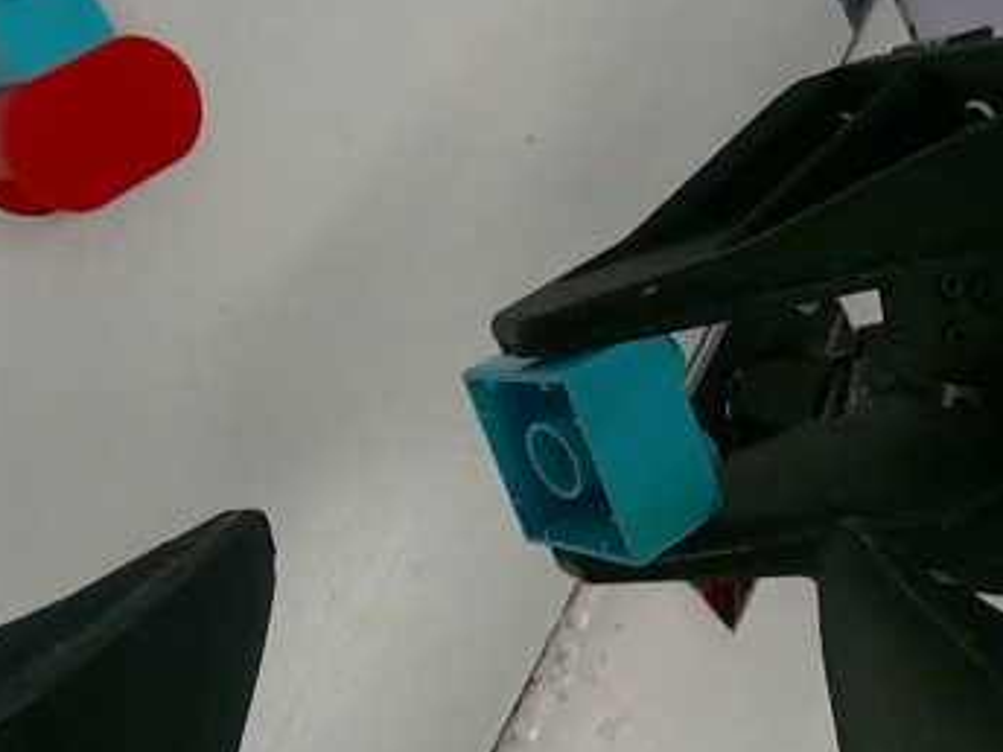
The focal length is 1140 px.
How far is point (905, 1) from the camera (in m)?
0.718
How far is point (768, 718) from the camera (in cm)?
66.3
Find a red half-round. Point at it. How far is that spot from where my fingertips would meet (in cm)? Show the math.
Where the fingertips would meet: at (538, 538), depth ~ 14.9 cm
Red half-round: at (88, 129), depth ~ 31.6 cm
Forward = object depth - fingertip depth = 31.6 - 14.9 = 16.7 cm
Right of the fingertips ~ -13.2 cm
Down from the fingertips ~ -9.5 cm
Total distance = sqrt(forward**2 + right**2 + down**2) = sqrt(16.7**2 + (-13.2)**2 + (-9.5)**2) = 23.3 cm
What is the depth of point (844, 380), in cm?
56.1
